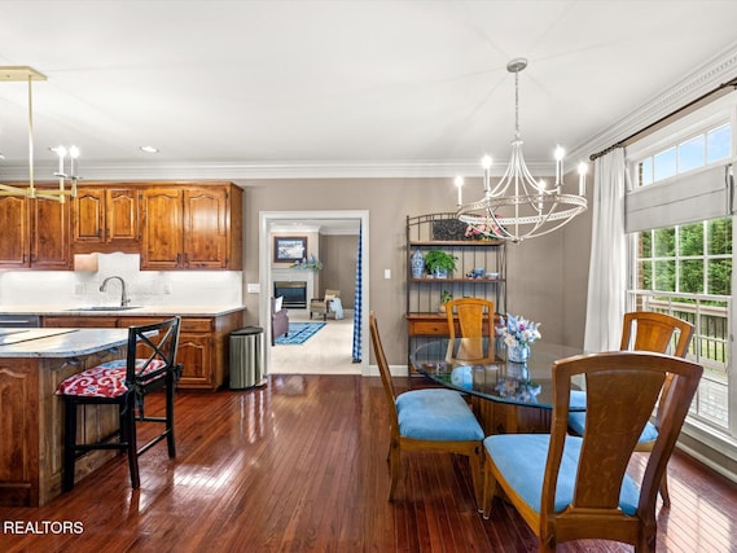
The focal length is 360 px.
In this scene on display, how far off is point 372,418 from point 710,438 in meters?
2.44

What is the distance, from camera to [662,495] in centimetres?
194

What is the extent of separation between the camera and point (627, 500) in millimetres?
1311

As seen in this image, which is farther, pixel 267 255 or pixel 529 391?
pixel 267 255

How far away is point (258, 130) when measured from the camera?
3479 mm

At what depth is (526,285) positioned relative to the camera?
447 centimetres

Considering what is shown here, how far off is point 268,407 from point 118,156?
3.36 meters

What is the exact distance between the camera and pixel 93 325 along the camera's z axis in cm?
394

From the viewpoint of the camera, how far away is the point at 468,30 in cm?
200

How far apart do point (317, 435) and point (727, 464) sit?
2.79 m

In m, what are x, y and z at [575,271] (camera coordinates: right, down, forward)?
(2.39, -0.06, 4.07)

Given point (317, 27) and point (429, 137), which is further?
point (429, 137)

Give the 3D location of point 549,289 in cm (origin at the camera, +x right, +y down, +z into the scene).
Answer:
(228, 16, 445)

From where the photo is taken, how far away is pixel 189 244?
4.30 m

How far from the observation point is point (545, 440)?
170cm

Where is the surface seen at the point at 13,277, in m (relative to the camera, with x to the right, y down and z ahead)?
(-4.52, 0.02, 4.76)

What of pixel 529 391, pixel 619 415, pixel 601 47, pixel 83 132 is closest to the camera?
pixel 619 415

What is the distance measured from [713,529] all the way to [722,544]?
0.37 ft

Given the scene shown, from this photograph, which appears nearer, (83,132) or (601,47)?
(601,47)

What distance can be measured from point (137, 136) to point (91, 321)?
2010 millimetres

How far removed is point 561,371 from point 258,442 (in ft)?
8.06

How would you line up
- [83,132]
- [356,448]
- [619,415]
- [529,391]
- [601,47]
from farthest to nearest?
1. [83,132]
2. [356,448]
3. [601,47]
4. [529,391]
5. [619,415]

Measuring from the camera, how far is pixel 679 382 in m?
1.15
